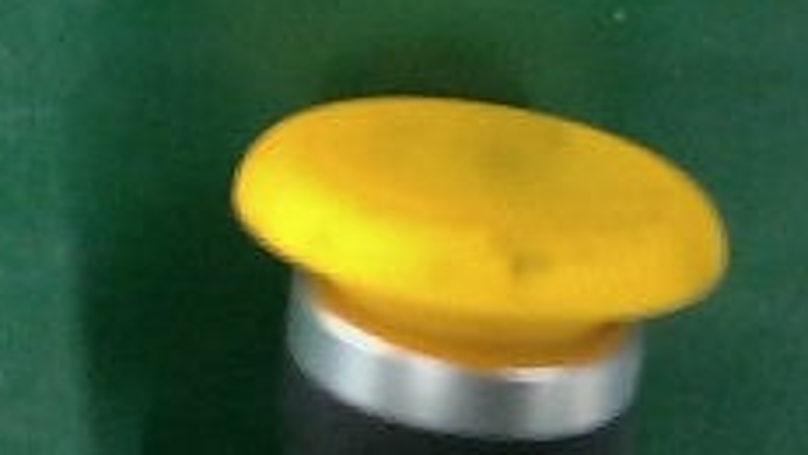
Question: Please estimate the real-world length of the yellow button at [480, 232], taking its longest visible dimension. I need it in cm.
Answer: Roughly 4.2cm.

